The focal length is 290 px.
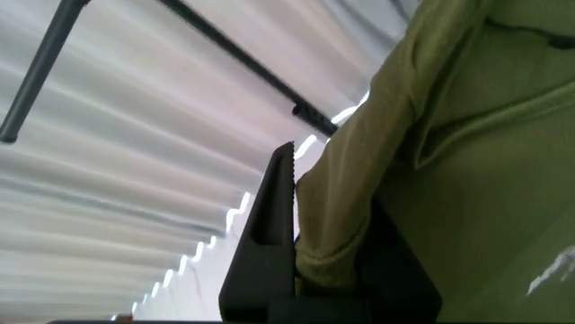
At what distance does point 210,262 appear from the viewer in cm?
184.1

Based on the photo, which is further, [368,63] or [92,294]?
[92,294]

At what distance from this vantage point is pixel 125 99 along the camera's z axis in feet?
3.705

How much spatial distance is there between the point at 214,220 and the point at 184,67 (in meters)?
1.001

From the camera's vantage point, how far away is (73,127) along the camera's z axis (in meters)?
1.129

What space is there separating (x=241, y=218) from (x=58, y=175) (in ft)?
3.057

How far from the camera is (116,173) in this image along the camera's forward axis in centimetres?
134.3

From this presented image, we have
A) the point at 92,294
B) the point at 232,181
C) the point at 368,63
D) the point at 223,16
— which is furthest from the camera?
the point at 92,294

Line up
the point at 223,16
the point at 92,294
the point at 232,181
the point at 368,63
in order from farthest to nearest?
1. the point at 92,294
2. the point at 232,181
3. the point at 368,63
4. the point at 223,16

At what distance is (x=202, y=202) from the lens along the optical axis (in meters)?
1.662

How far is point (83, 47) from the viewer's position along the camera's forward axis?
0.940 metres

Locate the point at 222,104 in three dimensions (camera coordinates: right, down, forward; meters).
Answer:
(-0.277, -0.258, 1.283)

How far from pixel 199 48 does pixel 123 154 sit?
0.597 metres

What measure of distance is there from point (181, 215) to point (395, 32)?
1.439m

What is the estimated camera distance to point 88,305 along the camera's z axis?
2.077 metres

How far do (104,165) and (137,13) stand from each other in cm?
69.1

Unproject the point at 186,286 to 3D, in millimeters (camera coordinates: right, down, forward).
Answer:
(-653, 812, 1915)

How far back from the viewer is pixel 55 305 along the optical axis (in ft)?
6.421

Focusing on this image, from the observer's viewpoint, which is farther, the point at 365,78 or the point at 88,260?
the point at 88,260

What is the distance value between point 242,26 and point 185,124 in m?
0.492

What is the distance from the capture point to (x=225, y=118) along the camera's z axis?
1335 millimetres

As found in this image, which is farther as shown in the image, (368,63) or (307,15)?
(368,63)

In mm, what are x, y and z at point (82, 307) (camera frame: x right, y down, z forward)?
(-1452, 1026, 2062)
